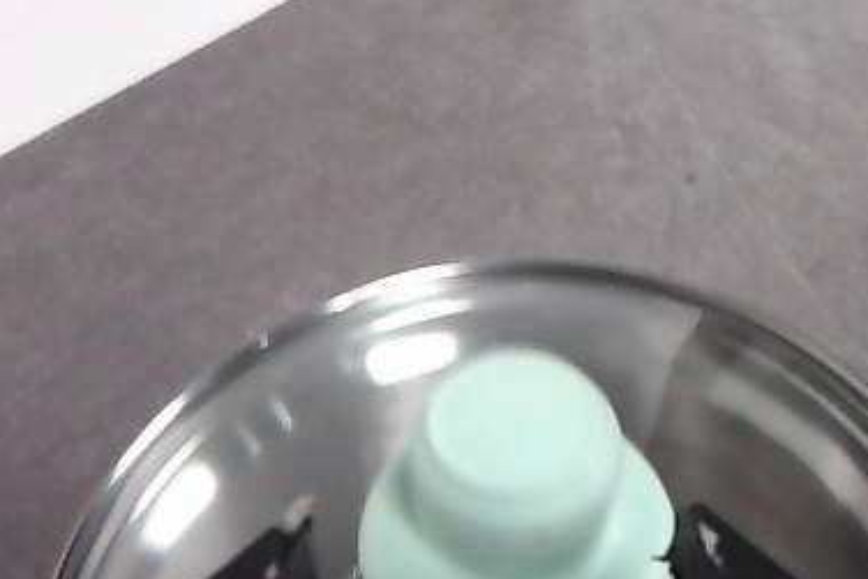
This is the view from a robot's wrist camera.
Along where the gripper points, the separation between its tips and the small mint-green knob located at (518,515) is 2 centimeters.
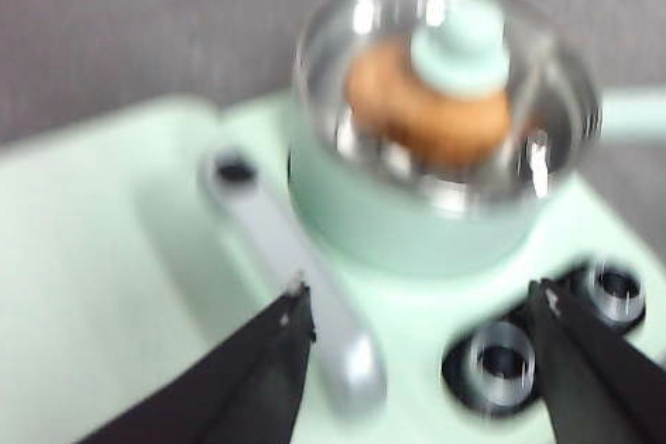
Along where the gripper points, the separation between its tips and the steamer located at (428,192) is 15 centimeters.
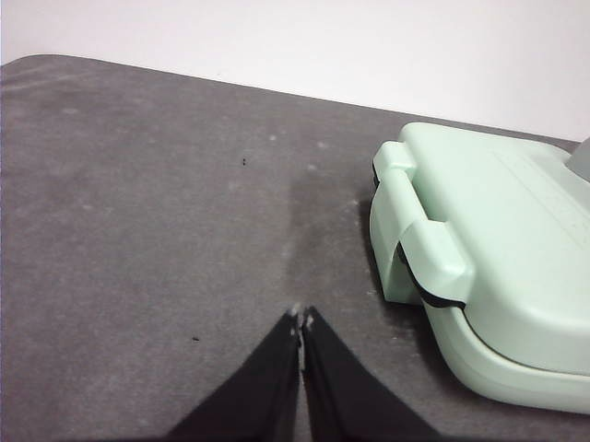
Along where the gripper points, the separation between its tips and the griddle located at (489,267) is 9 centimeters.
